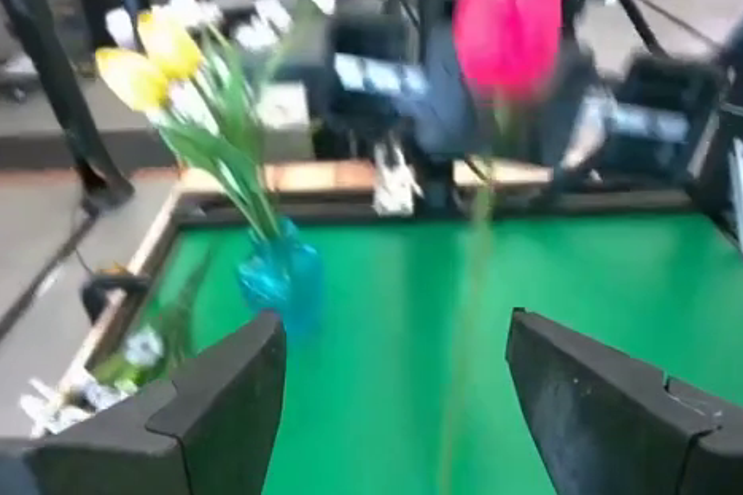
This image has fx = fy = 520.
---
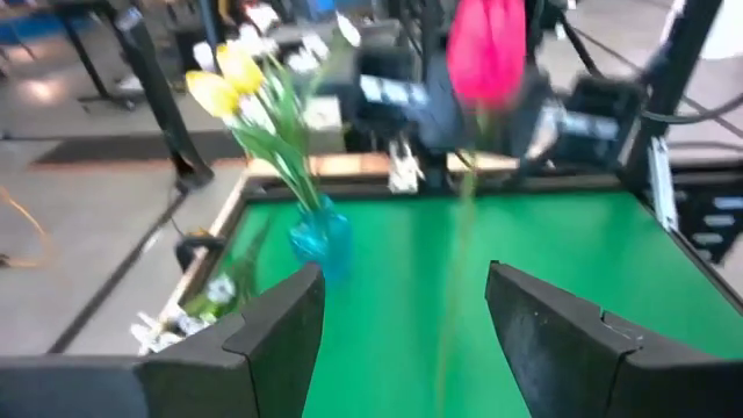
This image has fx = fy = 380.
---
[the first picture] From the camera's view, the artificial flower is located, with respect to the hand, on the left.
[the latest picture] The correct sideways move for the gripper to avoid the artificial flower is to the right.
